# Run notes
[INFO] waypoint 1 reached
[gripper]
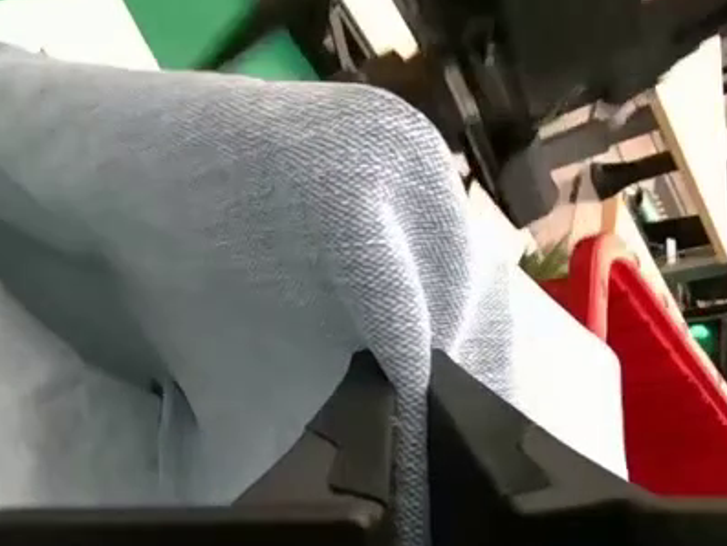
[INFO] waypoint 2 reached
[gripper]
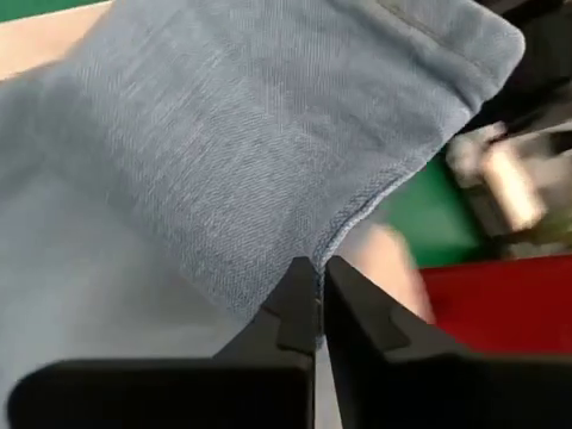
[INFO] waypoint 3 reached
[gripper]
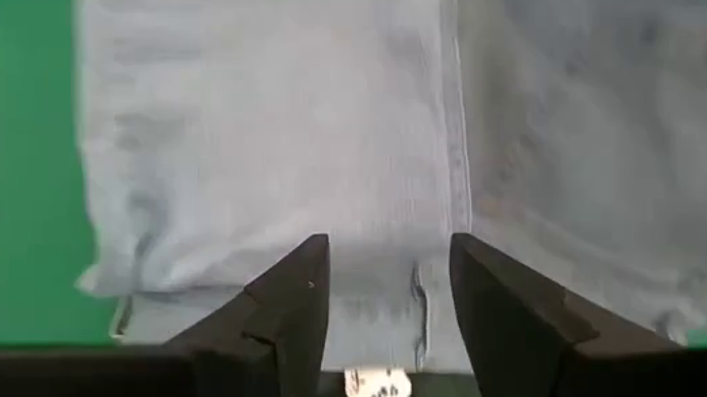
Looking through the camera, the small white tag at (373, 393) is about 248 mm away.
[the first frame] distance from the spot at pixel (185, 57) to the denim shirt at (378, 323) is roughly 390 mm
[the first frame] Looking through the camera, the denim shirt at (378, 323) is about 89 mm away.
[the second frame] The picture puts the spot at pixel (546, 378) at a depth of 35 mm.
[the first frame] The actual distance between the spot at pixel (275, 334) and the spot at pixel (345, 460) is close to 56 mm.
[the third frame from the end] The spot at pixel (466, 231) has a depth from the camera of 94 mm.
